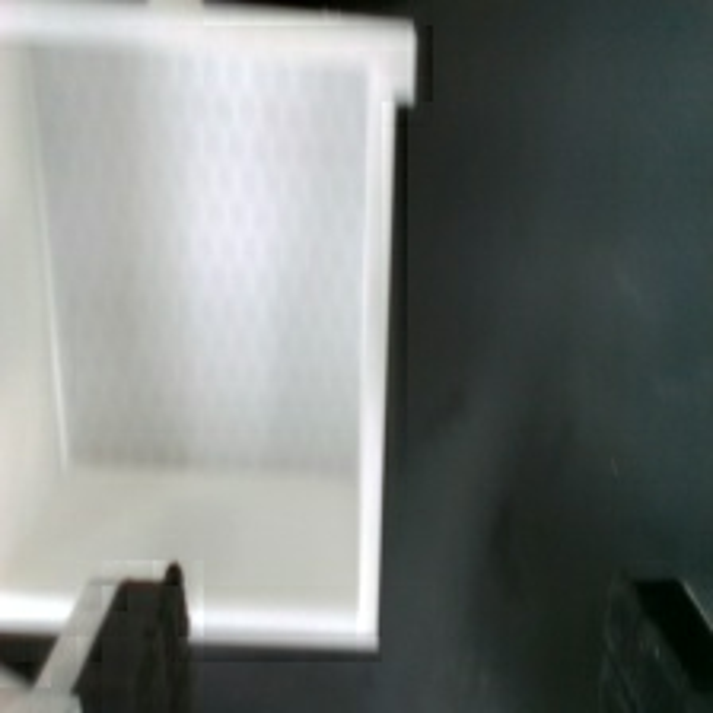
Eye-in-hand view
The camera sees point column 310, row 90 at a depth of 145 millimetres.
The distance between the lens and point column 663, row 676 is 73 millimetres.
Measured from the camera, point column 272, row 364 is 160 millimetres away.
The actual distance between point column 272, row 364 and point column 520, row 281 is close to 80 millimetres.
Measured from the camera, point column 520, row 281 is 158 millimetres away.
